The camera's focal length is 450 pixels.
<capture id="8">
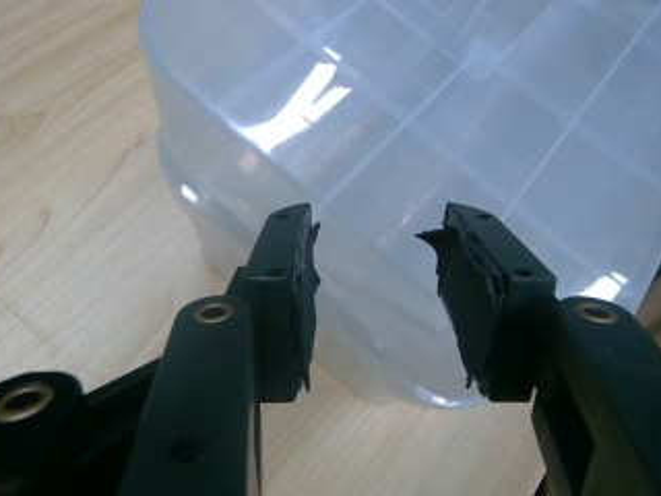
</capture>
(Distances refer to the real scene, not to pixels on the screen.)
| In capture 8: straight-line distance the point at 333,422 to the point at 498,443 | 109 millimeters |
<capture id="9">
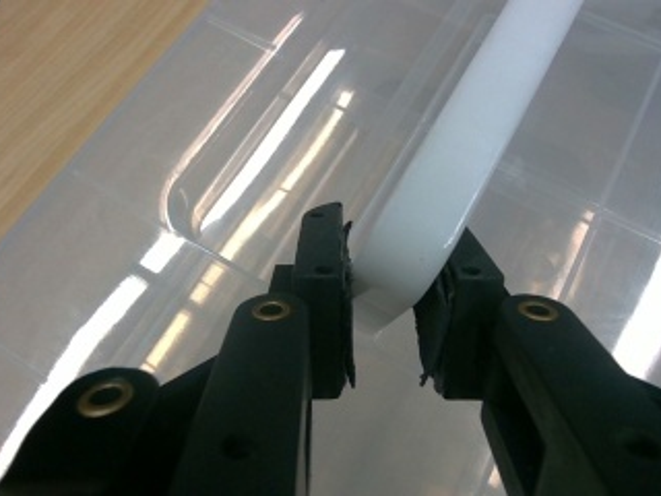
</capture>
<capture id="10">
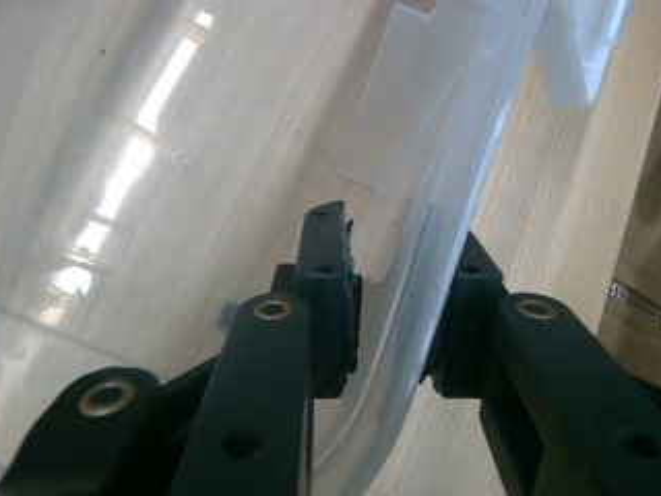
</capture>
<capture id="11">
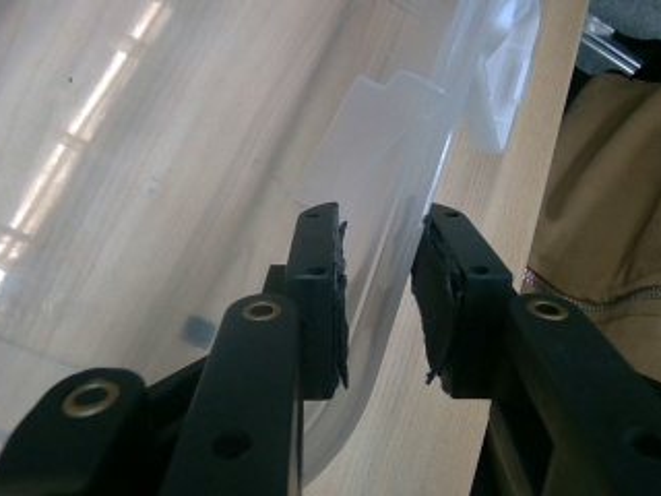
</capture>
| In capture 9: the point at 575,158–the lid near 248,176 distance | 236 millimeters |
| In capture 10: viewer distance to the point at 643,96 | 189 millimeters |
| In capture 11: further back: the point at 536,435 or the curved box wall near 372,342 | the curved box wall near 372,342 |
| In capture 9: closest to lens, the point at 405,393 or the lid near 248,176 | the point at 405,393 |
